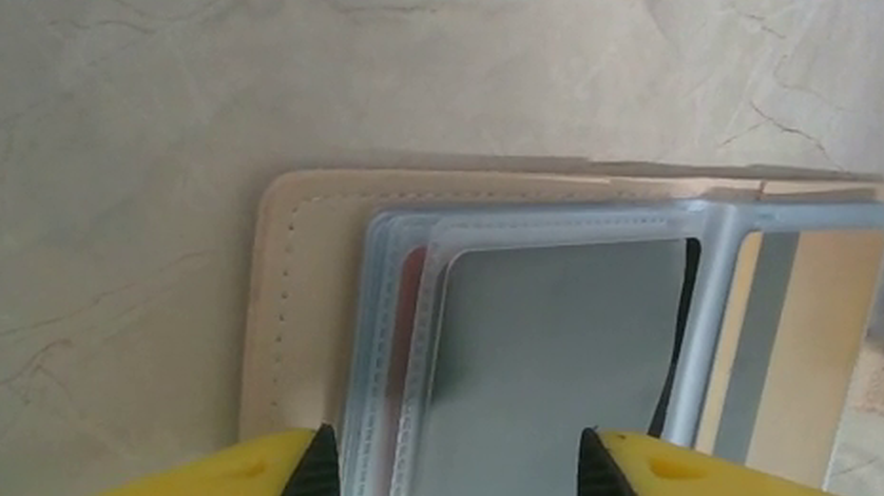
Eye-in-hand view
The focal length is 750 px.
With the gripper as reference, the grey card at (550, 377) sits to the right.
